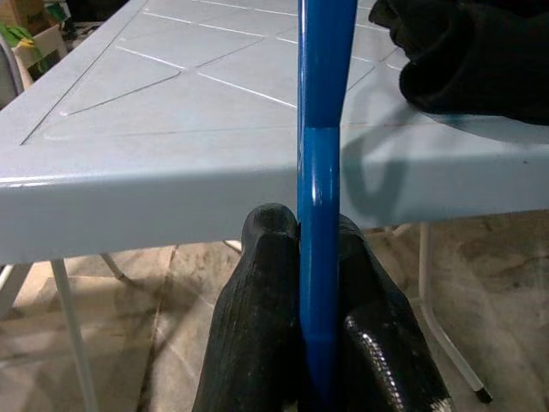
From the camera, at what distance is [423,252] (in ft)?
2.527

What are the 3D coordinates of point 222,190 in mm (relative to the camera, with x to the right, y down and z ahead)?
(-21, -6, 138)

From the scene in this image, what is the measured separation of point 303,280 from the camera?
0.200 feet

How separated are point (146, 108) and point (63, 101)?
5.2 centimetres

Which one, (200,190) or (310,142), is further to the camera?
(200,190)

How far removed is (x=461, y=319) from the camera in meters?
0.918

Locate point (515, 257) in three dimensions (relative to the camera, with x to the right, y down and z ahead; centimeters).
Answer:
(73.9, 16.4, 108.0)

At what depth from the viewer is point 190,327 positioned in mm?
921

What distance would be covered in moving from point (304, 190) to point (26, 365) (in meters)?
1.057

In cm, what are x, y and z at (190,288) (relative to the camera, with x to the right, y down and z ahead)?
(-25.0, 24.1, 100.7)

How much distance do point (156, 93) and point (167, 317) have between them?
85.4 cm

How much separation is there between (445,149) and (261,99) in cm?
9.9

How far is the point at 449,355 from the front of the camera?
79.6 cm

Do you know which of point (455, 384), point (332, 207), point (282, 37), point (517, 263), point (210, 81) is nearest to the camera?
point (332, 207)

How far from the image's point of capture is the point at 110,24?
0.361 meters

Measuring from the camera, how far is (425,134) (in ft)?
0.523

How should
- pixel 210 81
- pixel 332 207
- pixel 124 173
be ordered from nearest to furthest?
pixel 332 207 < pixel 124 173 < pixel 210 81

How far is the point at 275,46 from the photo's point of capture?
0.284 meters

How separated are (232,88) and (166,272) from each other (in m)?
0.932

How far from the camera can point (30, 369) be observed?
2.730ft

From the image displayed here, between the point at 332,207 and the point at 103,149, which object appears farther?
the point at 103,149

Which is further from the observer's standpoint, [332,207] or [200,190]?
[200,190]

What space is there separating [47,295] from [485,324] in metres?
1.184
